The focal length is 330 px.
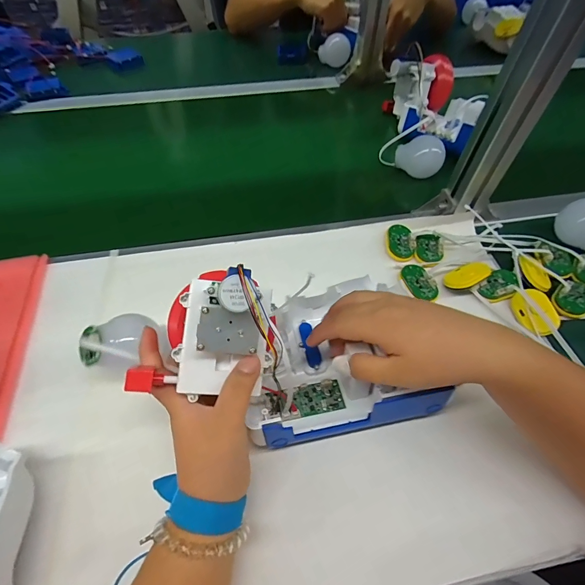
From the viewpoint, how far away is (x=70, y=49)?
2.406 feet

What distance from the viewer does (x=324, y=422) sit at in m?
0.286

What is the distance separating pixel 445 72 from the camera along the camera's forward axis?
1.794 feet

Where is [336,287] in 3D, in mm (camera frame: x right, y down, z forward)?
(48, -5, 353)

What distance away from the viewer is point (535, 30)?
0.941ft

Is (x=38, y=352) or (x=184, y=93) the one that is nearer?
(x=38, y=352)

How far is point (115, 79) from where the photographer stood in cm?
79.8

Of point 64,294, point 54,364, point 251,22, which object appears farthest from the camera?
point 251,22

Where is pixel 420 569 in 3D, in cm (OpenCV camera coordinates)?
(11.2, 24.1, 28.3)

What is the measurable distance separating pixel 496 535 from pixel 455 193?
0.366 m

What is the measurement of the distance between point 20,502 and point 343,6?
0.982m

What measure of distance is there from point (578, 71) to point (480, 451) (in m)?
1.332

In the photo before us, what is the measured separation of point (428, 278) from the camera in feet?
1.263

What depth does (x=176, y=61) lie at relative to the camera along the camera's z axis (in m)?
1.127

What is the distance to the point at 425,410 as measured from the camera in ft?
0.928

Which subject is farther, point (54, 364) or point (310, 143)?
point (310, 143)

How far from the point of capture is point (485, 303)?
37.5 cm

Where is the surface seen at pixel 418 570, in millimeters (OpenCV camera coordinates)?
(110, 242, 284)

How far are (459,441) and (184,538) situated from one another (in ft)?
0.794

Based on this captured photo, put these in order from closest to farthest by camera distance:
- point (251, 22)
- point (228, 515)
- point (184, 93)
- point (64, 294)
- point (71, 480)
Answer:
point (228, 515) → point (71, 480) → point (64, 294) → point (184, 93) → point (251, 22)

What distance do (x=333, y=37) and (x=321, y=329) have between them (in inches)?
29.45

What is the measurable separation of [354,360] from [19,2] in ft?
7.690

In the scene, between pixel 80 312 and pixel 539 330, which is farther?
pixel 80 312
